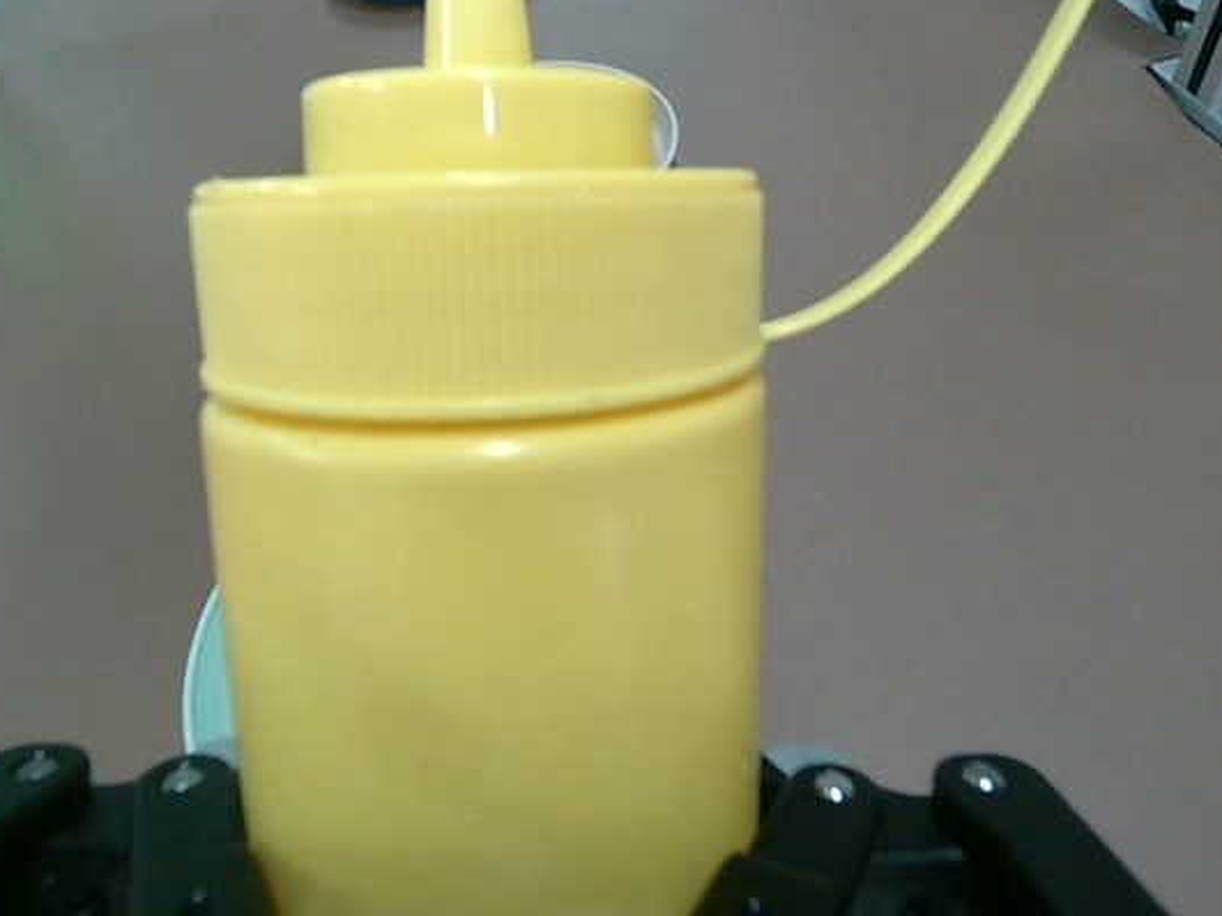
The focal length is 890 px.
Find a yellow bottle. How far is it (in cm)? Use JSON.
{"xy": [484, 346], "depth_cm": 6.9}
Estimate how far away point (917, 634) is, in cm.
33.6
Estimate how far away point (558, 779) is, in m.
0.076
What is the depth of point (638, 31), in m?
0.679
